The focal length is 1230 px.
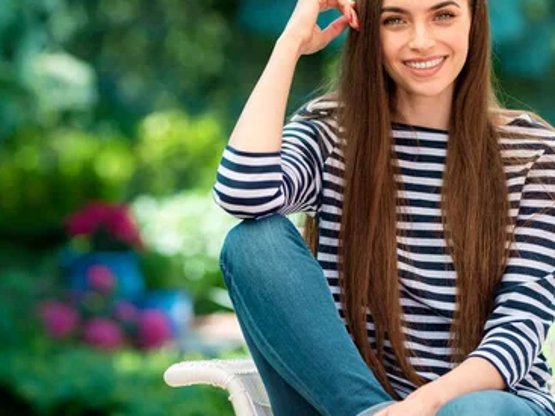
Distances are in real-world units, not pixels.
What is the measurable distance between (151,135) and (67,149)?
375 cm

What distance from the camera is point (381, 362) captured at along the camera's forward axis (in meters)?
2.34

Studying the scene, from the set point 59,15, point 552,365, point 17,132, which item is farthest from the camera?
point 59,15

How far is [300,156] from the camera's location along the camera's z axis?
236 centimetres

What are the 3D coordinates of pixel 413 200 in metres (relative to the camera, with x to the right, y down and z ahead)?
(0.27, -0.01, 2.42)

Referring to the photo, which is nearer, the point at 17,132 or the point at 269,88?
the point at 269,88

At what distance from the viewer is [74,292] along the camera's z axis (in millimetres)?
7757

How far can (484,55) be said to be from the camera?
96.7 inches

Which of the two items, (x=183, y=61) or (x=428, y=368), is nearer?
(x=428, y=368)

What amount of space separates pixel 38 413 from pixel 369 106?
3640 mm

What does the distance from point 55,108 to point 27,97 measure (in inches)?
108

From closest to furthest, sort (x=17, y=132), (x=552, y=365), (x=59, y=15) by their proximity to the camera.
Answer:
(x=552, y=365), (x=17, y=132), (x=59, y=15)

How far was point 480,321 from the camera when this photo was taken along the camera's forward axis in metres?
2.33

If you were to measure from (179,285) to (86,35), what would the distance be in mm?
3598

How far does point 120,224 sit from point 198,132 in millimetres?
6455

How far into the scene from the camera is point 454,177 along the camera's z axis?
239 centimetres

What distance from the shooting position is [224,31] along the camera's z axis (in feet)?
39.9

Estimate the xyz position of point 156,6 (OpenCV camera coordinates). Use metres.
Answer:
(-1.22, -2.03, 12.41)

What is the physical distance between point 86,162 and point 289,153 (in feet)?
26.0

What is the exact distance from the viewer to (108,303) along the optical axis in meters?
7.81

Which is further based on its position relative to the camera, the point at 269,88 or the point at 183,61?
the point at 183,61

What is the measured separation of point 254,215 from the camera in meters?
2.22

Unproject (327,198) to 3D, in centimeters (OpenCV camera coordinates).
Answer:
(10, -2, 244)
